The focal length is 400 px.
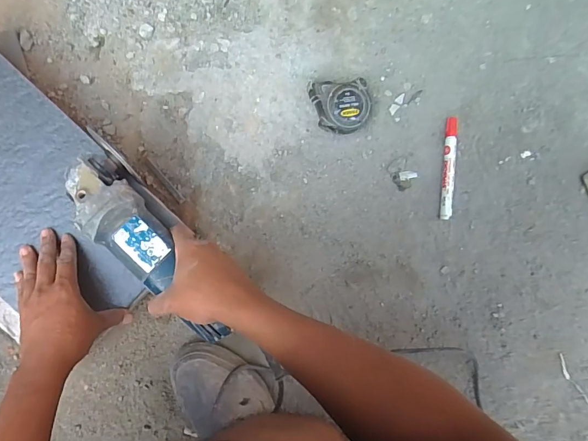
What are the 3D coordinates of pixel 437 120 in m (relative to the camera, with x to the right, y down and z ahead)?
(0.208, -0.149, 0.629)

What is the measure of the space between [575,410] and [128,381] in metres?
0.663

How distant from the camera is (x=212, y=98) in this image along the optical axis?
0.559 meters

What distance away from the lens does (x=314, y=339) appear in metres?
0.356

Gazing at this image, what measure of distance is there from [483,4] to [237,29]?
0.369m

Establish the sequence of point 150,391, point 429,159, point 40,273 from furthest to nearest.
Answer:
point 429,159 > point 150,391 > point 40,273

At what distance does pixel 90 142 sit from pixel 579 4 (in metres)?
0.718

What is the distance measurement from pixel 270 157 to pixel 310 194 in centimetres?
7.9

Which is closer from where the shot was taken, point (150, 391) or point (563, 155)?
point (150, 391)

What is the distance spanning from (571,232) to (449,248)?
0.176m

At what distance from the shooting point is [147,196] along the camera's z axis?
488mm

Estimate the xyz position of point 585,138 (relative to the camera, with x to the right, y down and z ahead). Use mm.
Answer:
(425, -122, 660)

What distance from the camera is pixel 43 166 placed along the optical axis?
46.7 cm

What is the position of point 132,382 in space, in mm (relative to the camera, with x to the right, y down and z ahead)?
(-237, 236, 556)

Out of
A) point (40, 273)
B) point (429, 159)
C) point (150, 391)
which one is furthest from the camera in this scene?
point (429, 159)

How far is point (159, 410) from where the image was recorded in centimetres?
56.2

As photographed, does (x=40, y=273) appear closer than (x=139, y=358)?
Yes

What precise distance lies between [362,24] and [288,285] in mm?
399

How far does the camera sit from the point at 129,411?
0.556m

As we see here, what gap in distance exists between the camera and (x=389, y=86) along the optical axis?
1.998 feet

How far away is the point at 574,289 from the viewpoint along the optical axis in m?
0.656

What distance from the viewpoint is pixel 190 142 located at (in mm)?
563
